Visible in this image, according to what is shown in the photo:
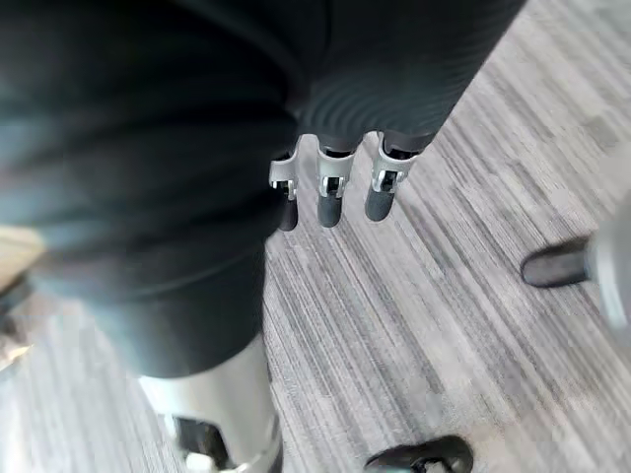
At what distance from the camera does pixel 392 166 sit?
0.458 feet

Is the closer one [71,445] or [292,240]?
[292,240]

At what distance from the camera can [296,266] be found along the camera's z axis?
64.8 centimetres

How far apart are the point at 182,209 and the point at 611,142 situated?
0.760 m

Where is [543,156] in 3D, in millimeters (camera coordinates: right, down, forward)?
(439, -173, 555)

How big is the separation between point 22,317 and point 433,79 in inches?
55.01

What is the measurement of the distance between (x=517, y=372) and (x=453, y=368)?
0.331 ft

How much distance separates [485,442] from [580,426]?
0.147 meters

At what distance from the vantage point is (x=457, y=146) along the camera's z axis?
23.34 inches

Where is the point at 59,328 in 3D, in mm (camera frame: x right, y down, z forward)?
(-766, 246, 921)

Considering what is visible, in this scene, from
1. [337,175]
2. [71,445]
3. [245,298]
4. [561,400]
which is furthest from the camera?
[71,445]

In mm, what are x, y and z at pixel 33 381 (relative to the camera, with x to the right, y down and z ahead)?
(-880, 426, 946)

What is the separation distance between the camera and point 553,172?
0.546m

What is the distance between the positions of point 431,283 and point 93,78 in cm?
59.5

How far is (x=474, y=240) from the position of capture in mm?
560

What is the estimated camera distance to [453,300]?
55.0cm

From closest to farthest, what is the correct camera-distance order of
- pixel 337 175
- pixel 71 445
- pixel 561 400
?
pixel 337 175 → pixel 561 400 → pixel 71 445

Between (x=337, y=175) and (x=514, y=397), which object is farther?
(x=514, y=397)

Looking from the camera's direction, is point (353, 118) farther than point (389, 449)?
No

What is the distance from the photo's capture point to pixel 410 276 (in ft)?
1.903

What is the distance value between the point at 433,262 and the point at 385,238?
0.101 meters

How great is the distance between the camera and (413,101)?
69 millimetres

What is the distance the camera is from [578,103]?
1.803 feet
